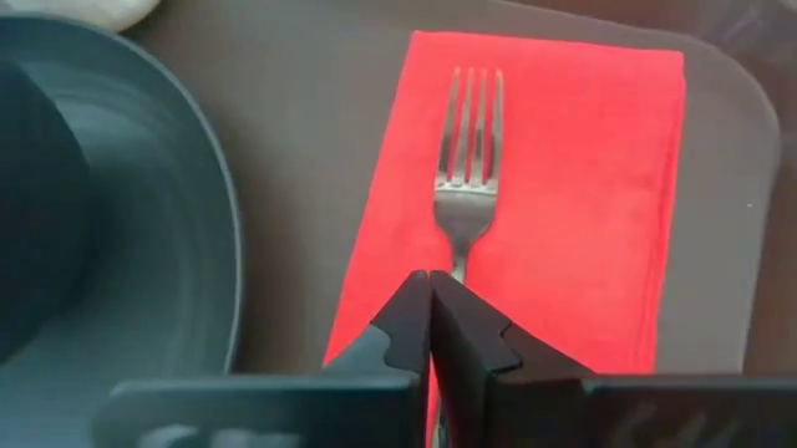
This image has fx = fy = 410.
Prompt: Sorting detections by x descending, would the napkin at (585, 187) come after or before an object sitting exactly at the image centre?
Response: Before

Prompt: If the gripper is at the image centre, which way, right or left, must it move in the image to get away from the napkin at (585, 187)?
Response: Left

